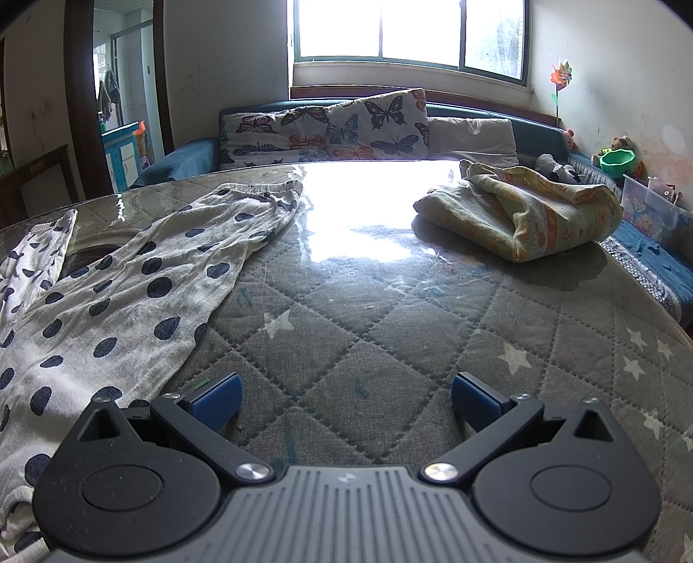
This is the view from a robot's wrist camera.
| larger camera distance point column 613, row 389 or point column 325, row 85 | Point column 325, row 85. |
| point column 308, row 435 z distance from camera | 13.3 centimetres. |
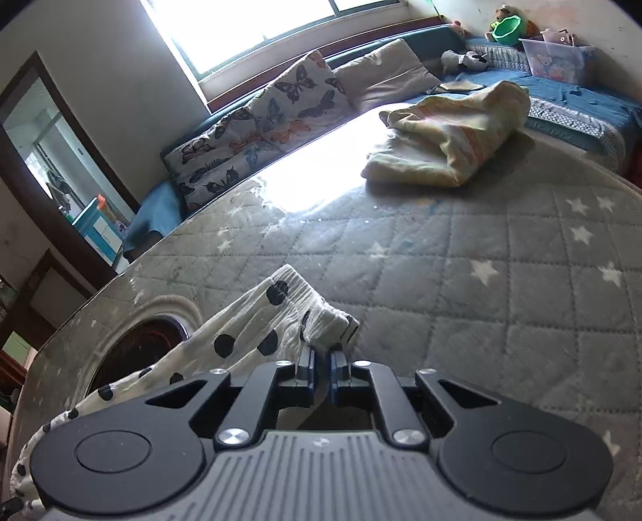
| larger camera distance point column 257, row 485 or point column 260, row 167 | Point column 260, row 167. |
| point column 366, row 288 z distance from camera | 23.3 centimetres. |
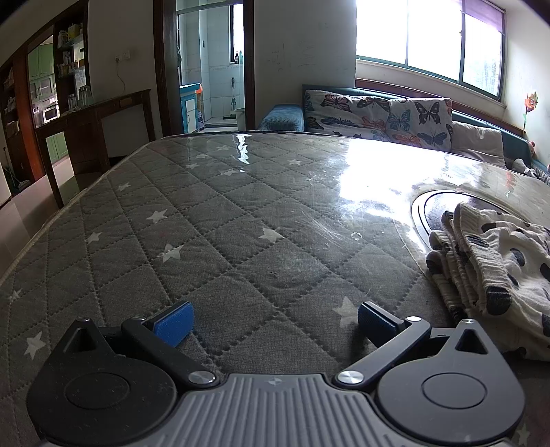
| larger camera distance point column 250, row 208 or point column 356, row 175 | Point column 356, row 175. |
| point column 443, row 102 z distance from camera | 135.2 centimetres. |
